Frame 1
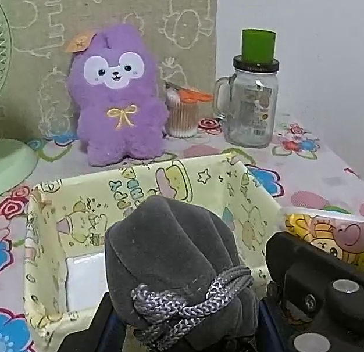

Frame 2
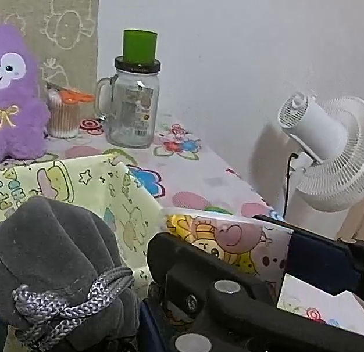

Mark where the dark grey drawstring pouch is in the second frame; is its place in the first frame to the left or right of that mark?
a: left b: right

b

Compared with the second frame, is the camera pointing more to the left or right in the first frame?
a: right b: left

b

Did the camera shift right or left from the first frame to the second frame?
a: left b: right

b

